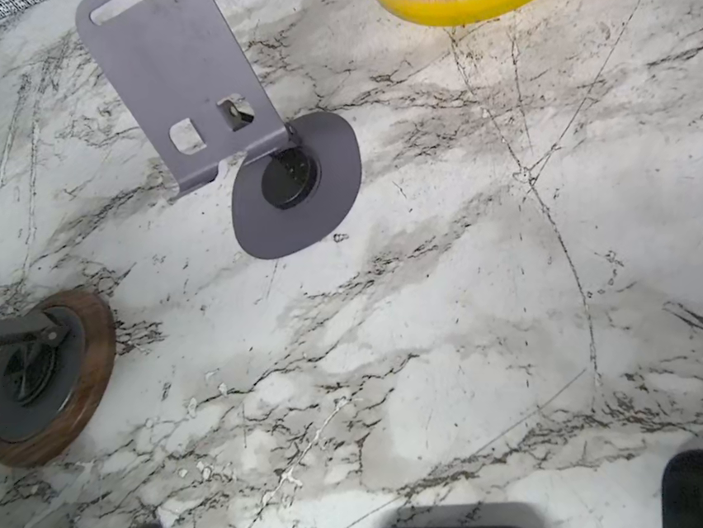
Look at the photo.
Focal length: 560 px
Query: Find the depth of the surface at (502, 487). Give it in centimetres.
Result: Depth: 20.8 centimetres.
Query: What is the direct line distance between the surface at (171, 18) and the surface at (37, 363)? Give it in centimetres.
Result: Looks like 20.6 centimetres.
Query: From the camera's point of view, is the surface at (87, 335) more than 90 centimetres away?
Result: No
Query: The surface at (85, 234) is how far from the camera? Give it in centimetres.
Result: It's about 40.2 centimetres away.
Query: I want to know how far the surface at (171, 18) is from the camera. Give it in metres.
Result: Its depth is about 0.242 metres.
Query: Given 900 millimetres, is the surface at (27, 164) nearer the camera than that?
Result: Yes
